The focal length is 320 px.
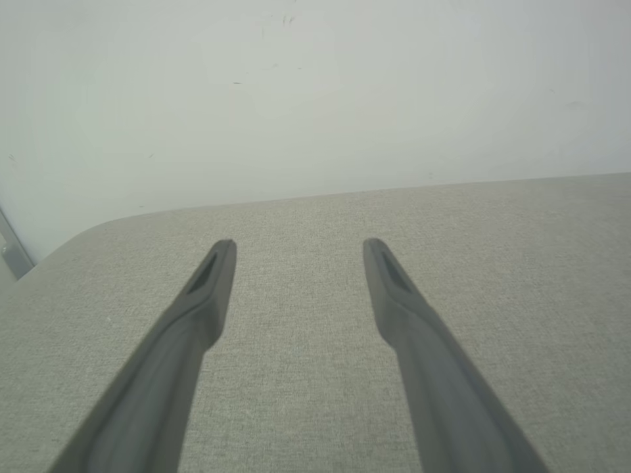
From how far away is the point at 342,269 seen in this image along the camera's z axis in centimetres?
32.1

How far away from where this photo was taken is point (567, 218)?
35.8 cm

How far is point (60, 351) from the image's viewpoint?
0.269 meters

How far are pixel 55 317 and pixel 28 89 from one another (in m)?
0.550

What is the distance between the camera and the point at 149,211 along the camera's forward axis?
2.386 feet

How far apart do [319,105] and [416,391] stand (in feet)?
1.988

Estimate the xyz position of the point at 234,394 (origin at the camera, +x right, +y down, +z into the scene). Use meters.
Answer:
(-0.055, 0.108, 0.221)

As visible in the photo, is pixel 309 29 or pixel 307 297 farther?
pixel 309 29

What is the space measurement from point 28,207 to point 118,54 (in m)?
0.451

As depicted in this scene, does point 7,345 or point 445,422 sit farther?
point 7,345

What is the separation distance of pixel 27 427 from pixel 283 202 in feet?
1.199

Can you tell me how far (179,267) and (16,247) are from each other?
28.63 inches

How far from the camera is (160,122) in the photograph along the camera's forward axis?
2.040 ft

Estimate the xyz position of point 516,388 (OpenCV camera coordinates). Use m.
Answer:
(0.130, 0.098, 0.206)

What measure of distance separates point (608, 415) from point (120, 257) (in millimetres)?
472

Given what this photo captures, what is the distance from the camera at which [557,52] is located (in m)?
0.562

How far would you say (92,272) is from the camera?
372 mm

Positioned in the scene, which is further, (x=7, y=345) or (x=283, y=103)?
(x=283, y=103)

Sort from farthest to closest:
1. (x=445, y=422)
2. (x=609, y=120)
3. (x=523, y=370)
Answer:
(x=609, y=120)
(x=523, y=370)
(x=445, y=422)

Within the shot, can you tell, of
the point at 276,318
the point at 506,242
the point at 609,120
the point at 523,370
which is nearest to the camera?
the point at 523,370

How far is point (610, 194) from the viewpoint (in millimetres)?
399

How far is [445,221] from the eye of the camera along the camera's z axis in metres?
0.381

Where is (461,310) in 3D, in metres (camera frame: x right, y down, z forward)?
(0.118, 0.060, 0.261)
